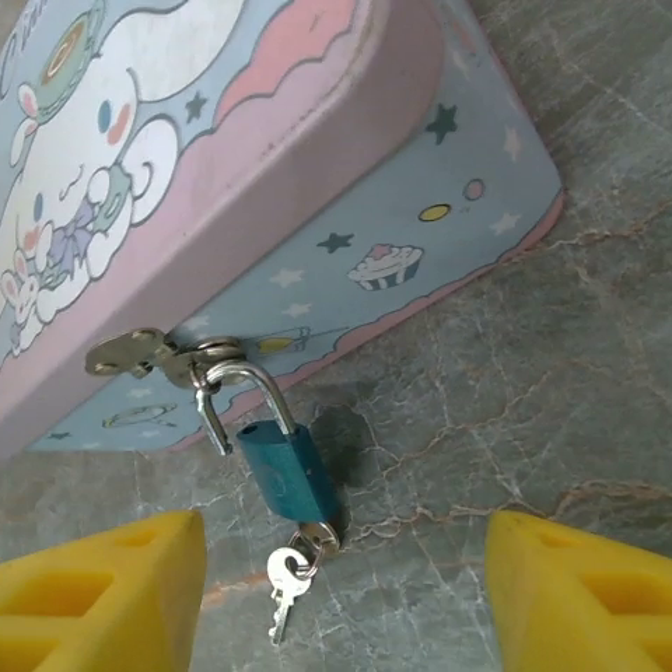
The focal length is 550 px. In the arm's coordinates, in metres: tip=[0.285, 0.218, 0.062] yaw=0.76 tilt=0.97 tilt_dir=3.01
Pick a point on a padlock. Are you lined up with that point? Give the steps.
Padlock: at (290, 475)
Spot straight below the gripper: (480, 518)
Gap right in the picture ≈ -0.039 m
Gap up in the picture ≈ 0.010 m
Picture right, in the arm's axes = (cos(yaw), sin(yaw)) = (cos(0.76), sin(0.76)) = (0.725, 0.689)
Picture up, in the arm's axes = (-sin(yaw), cos(yaw)) = (-0.689, 0.725)
Move = gap right × picture right + gap up × picture up = -0.039 × (0.725, 0.689) + 0.010 × (-0.689, 0.725) = (-0.035, -0.020) m
Target = tip + move = (0.285, 0.218) + (-0.035, -0.020) = (0.250, 0.198) m
Distance to move = √((-0.035)² + (-0.020)²) = 0.040 m
Lined up (within 0.02 m)? 0.040 ≥ 0.02, so no
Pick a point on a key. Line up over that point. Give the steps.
Key: at (284, 577)
Spot straight below the gripper: (480, 518)
Gap right in the picture ≈ -0.061 m
Gap up in the picture ≈ -0.019 m
Picture right, in the arm's axes = (cos(yaw), sin(yaw)) = (cos(0.76), sin(0.76)) = (0.725, 0.689)
Picture up, in the arm's axes = (-sin(yaw), cos(yaw)) = (-0.689, 0.725)
Move = gap right × picture right + gap up × picture up = -0.061 × (0.725, 0.689) + (-0.019) × (-0.689, 0.725) = (-0.031, -0.056) m
Target = tip + move = (0.285, 0.218) + (-0.031, -0.056) = (0.254, 0.162) m
Distance to move = √((-0.031)² + (-0.056)²) = 0.064 m
Lined up before moving (within 0.02 m)? 0.064 ≥ 0.02, so no
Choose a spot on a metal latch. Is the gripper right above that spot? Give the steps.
Metal latch: at (136, 352)
Spot straight below the gripper: (480, 518)
Gap right in the picture ≈ -0.043 m
Gap up in the picture ≈ 0.036 m
Picture right, in the arm's axes = (cos(yaw), sin(yaw)) = (cos(0.76), sin(0.76)) = (0.725, 0.689)
Picture up, in the arm's axes = (-sin(yaw), cos(yaw)) = (-0.689, 0.725)
Move = gap right × picture right + gap up × picture up = -0.043 × (0.725, 0.689) + 0.036 × (-0.689, 0.725) = (-0.056, -0.004) m
Target = tip + move = (0.285, 0.218) + (-0.056, -0.004) = (0.229, 0.214) m
Distance to move = √((-0.056)² + (-0.004)²) = 0.056 m
Lined up (within 0.02 m)? 0.056 ≥ 0.02, so no
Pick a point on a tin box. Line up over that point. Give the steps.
Tin box: at (242, 168)
Spot straight below the gripper: (480, 518)
Gap right in the picture ≈ 0.006 m (measured parallel to the ground, though from here the point appears left of the landing spot)
Gap up in the picture ≈ 0.055 m
Picture right, in the arm's axes = (cos(yaw), sin(yaw)) = (cos(0.76), sin(0.76)) = (0.725, 0.689)
Picture up, in the arm's axes = (-sin(yaw), cos(yaw)) = (-0.689, 0.725)
Move = gap right × picture right + gap up × picture up = 0.006 × (0.725, 0.689) + 0.055 × (-0.689, 0.725) = (-0.034, 0.044) m
Target = tip + move = (0.285, 0.218) + (-0.034, 0.044) = (0.251, 0.262) m
Distance to move = √((-0.034)² + 0.044²) = 0.056 m
Lined up before moving (within 0.02 m)? 0.056 ≥ 0.02, so no
